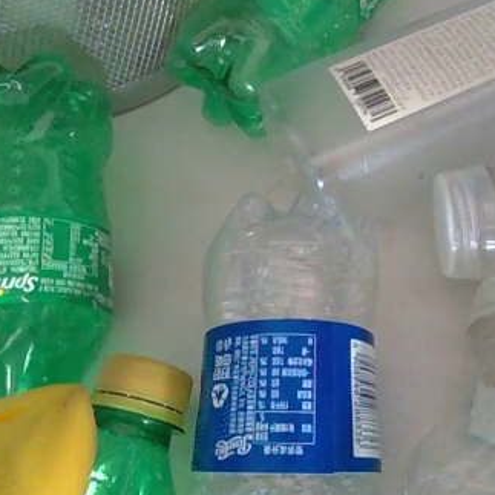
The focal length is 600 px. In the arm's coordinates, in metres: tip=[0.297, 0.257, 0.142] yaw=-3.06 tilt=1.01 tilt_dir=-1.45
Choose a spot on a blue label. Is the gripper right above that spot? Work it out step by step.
Blue label: pixel (290, 365)
Going straight down, the gripper lands at: (346, 480)
Error right in the image ≈ -0.016 m
Error up in the image ≈ 0.029 m
Image right, in the arm's axes = (cos(yaw), sin(yaw)) = (cos(-3.06), sin(-3.06)) = (-0.997, -0.082)
Image up, in the arm's axes = (-sin(yaw), cos(yaw)) = (0.082, -0.997)
Move = error right × image right + error up × image up = -0.016 × (-0.997, -0.082) + 0.029 × (0.082, -0.997) = (0.018, -0.028) m
New position = tip + move = (0.297, 0.257) + (0.018, -0.028) = (0.315, 0.229) m
Length of the move = √(0.018² + (-0.028)²) = 0.033 m
Lined up (within 0.02 m)? 0.033 ≥ 0.02, so no
